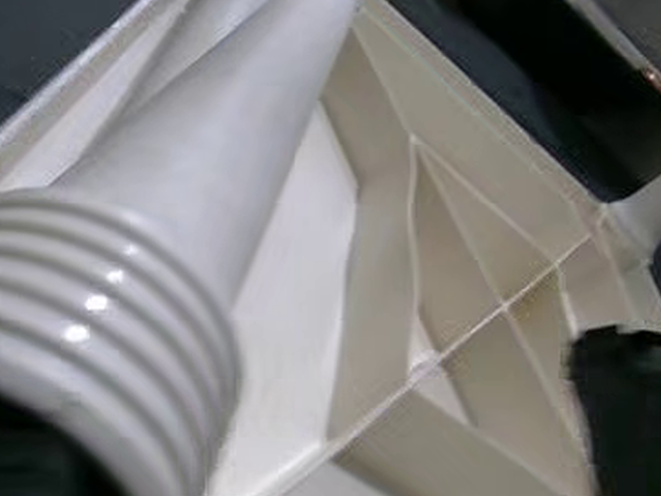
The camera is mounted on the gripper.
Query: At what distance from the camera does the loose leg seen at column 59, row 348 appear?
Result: about 0.066 m
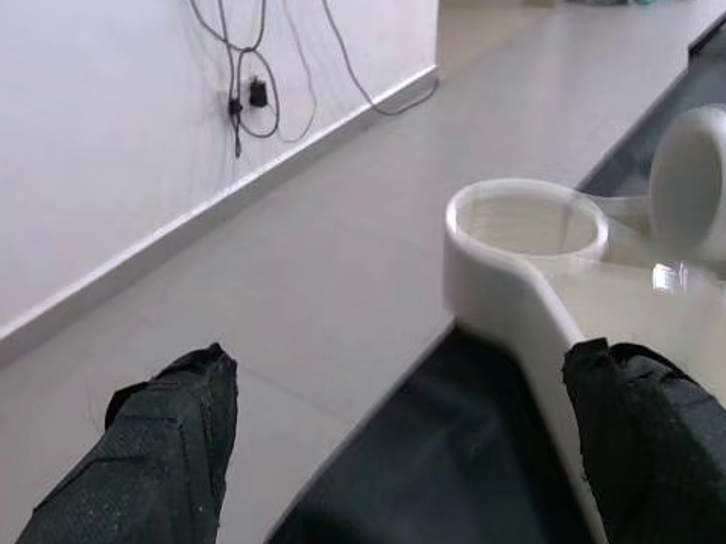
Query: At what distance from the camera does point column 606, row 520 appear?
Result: about 0.084 m
